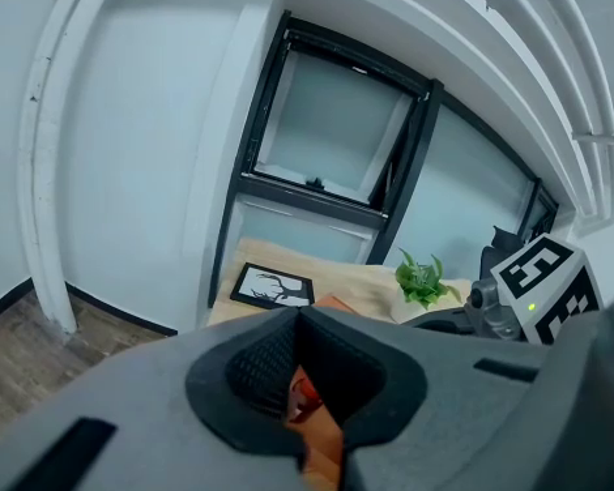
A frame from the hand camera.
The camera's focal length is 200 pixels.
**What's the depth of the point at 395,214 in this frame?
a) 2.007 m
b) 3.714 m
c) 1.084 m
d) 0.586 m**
c)

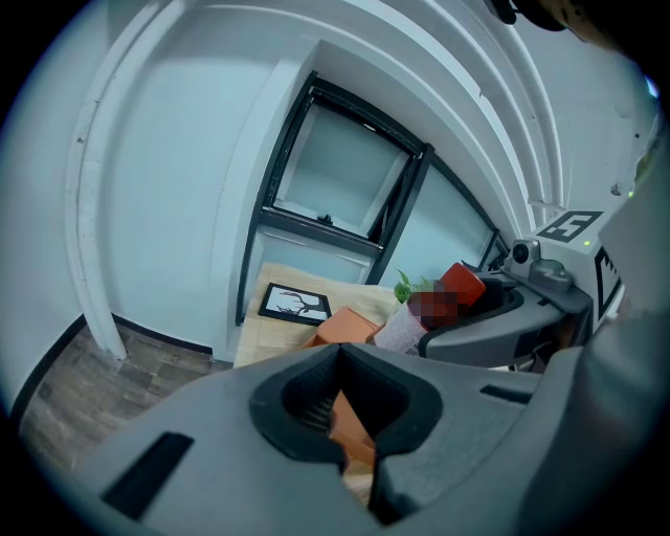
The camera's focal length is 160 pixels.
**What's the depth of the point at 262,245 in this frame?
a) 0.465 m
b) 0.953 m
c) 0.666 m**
b)

